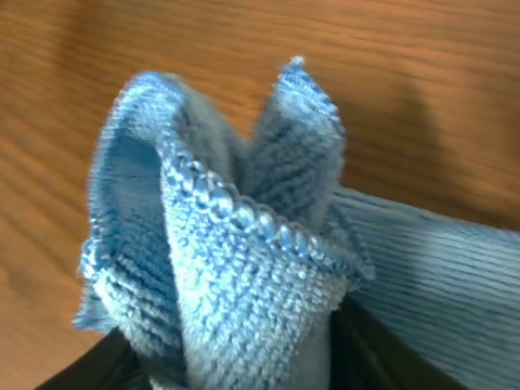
gripper to the cloth located at <233, 245> move?? left right up down fwd back left by 2 mm; up by 35 mm; back by 16 mm
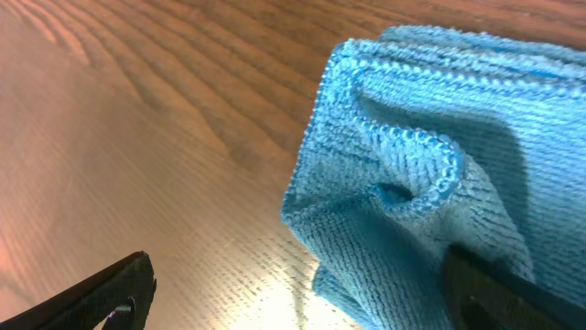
gripper to the cloth located at <469, 180> move?? left right up down fwd back right by 51 mm; up by 32 mm; forward by 3 mm
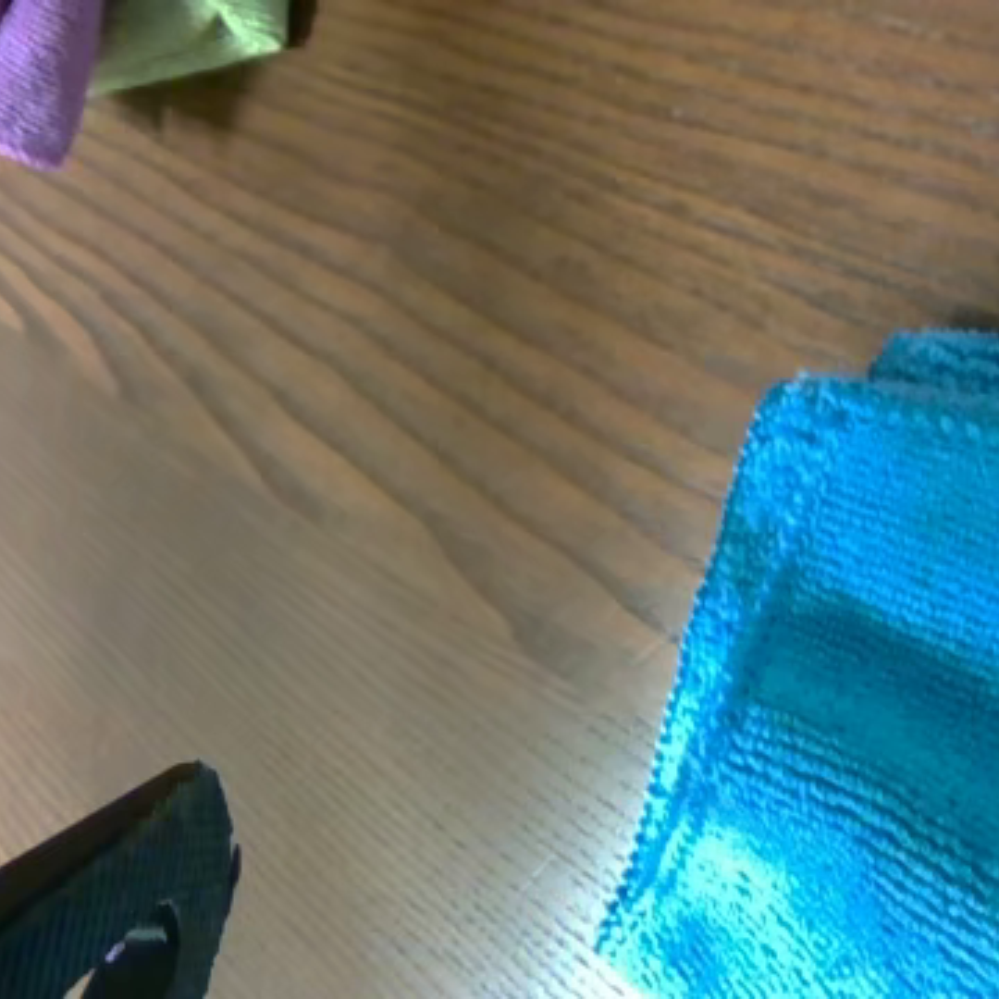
gripper to the purple cloth located at <9, 92> move?? left right up down fwd back left by 140 mm; up by 70 mm; forward by 154 mm
